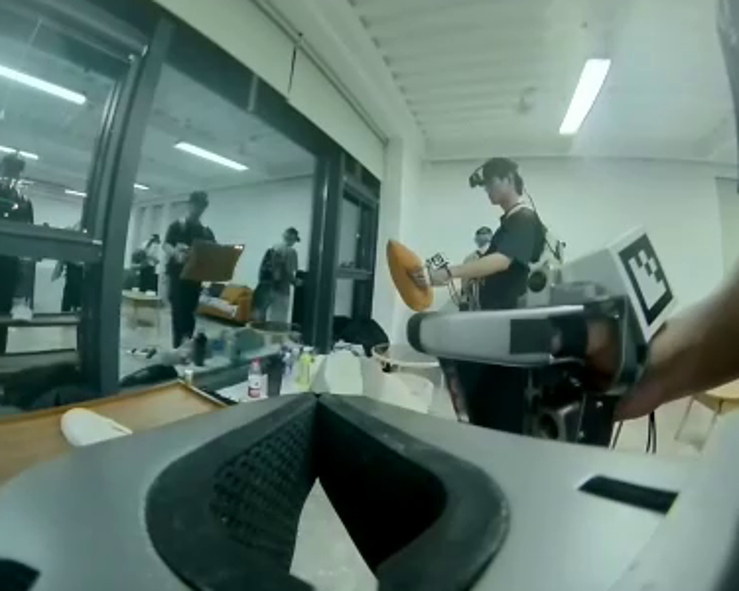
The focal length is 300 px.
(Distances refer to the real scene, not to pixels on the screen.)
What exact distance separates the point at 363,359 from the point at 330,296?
658 mm

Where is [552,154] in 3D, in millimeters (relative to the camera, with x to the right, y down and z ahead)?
(2417, -1705, 3379)

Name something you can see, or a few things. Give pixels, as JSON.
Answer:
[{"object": "rack", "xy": [10, 444]}]

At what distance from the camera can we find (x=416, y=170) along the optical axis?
3690mm

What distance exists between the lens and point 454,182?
3.803m

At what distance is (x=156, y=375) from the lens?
1256 millimetres

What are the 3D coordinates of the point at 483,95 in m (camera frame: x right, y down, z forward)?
(1.223, -1.940, 2.567)

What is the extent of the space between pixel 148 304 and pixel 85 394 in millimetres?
664

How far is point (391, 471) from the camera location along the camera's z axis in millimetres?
79

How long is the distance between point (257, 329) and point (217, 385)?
62.7 cm

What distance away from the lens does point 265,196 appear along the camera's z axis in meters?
1.938

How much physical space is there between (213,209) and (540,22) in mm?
2672

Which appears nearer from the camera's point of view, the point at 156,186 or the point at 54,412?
the point at 54,412

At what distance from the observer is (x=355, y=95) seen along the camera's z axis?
7.399 ft

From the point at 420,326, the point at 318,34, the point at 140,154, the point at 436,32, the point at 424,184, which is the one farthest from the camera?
the point at 424,184

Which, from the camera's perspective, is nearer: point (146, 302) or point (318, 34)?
point (146, 302)

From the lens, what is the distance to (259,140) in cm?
178.1

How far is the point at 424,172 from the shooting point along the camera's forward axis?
3.885 metres
